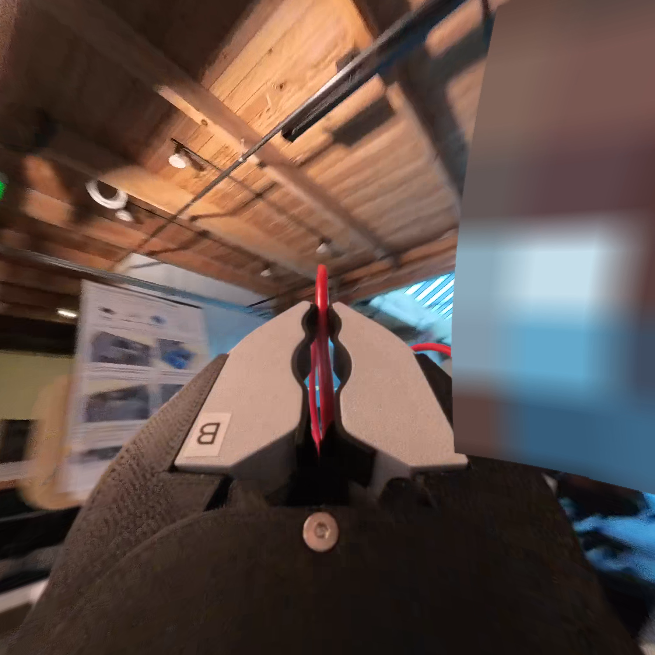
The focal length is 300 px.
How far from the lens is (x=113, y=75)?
2209 mm

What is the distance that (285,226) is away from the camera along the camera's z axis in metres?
4.189

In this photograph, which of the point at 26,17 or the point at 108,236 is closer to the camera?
the point at 26,17

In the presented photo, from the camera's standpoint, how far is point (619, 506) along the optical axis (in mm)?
1552

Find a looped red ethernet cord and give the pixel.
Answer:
(321, 356)

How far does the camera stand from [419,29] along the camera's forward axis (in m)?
1.678

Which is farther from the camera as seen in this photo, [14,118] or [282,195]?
[282,195]

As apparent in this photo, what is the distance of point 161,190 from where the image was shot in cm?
316.3

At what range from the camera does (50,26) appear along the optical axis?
190.8 centimetres

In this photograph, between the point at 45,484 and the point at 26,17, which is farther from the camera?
the point at 26,17

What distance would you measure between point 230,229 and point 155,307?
3.424 metres

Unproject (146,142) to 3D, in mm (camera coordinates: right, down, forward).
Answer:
(-1707, -1745, 2778)

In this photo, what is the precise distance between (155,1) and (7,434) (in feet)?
9.270

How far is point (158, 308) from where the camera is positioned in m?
0.763

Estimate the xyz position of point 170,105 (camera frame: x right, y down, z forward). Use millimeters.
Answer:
(-1305, -1851, 2455)

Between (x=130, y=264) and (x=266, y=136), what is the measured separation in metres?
3.542

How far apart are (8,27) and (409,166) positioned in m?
3.167

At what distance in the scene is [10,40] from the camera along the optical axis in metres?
1.950
